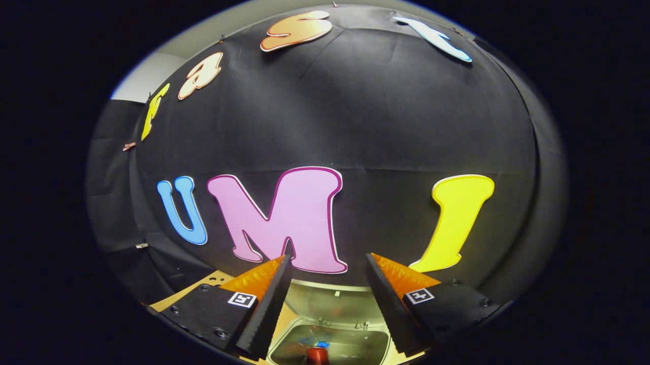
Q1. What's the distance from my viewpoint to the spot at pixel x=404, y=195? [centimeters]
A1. Roughly 24.4 cm.

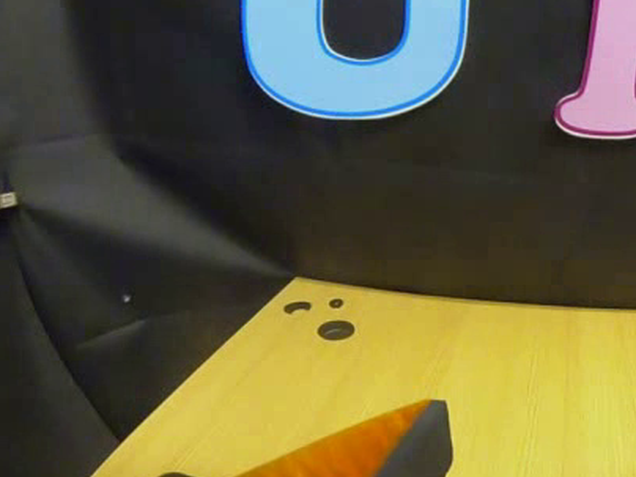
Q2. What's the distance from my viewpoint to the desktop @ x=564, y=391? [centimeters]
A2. Roughly 48.9 cm.

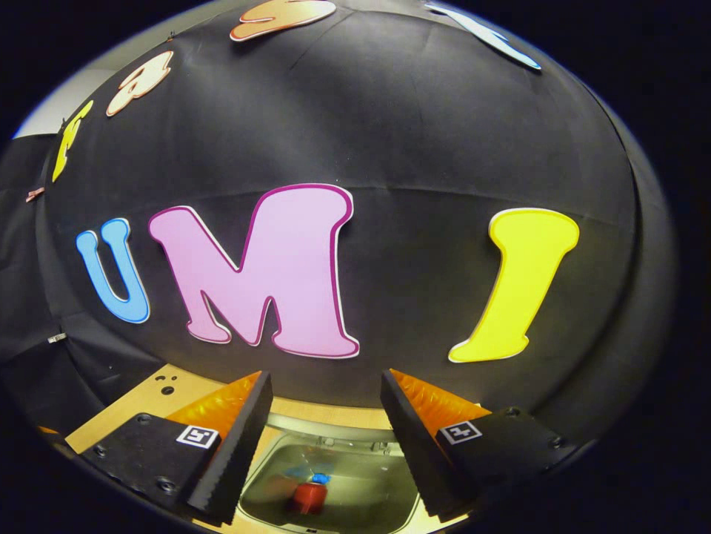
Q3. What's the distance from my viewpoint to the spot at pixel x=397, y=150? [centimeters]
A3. Roughly 21.4 cm.

